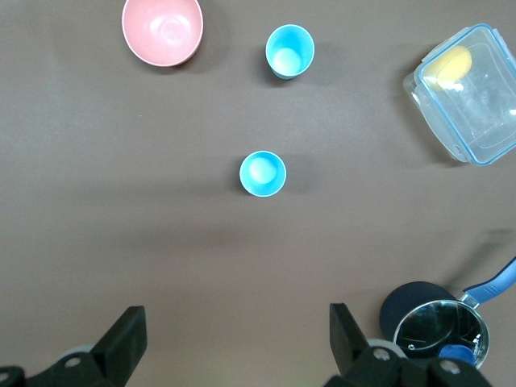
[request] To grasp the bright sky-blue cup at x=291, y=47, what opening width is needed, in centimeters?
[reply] ~8.1 cm.
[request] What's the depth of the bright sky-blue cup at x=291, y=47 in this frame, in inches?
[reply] ~21.4 in.
